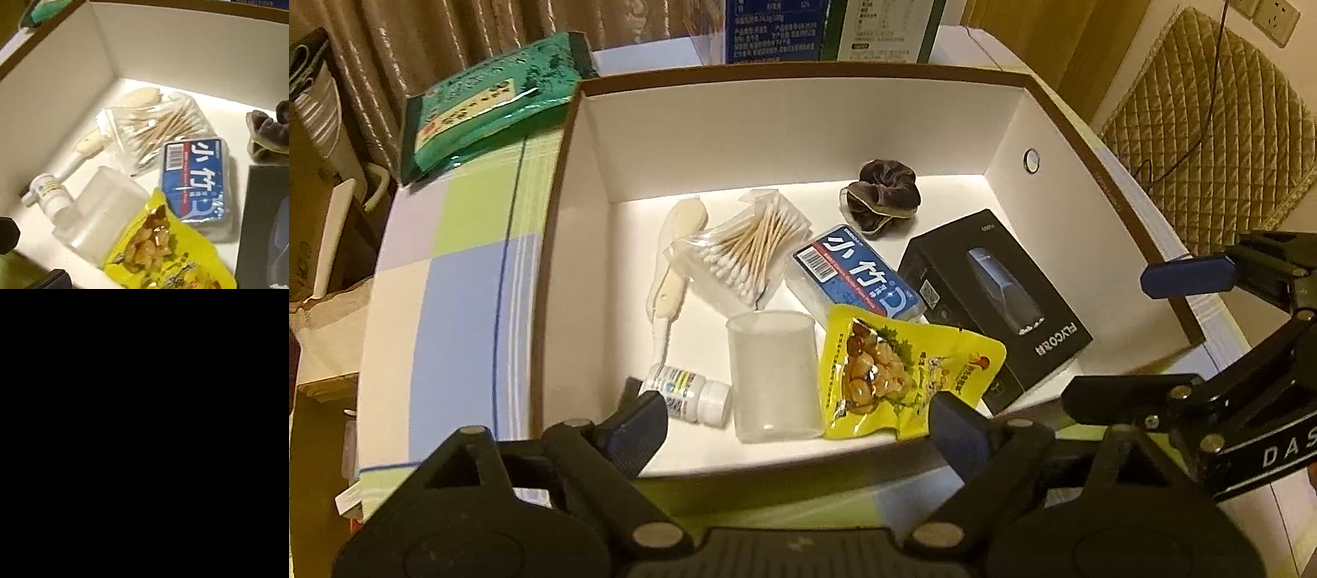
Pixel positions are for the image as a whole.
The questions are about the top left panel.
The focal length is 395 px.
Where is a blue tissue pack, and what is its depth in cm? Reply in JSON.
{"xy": [199, 181], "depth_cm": 29.4}
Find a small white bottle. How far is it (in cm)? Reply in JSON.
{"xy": [48, 194], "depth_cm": 31.6}
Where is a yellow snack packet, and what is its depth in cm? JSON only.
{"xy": [170, 273], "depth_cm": 25.4}
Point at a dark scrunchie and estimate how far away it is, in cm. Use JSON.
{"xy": [281, 128], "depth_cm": 30.1}
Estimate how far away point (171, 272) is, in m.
0.253
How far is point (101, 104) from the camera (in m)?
0.400
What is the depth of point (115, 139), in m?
0.344
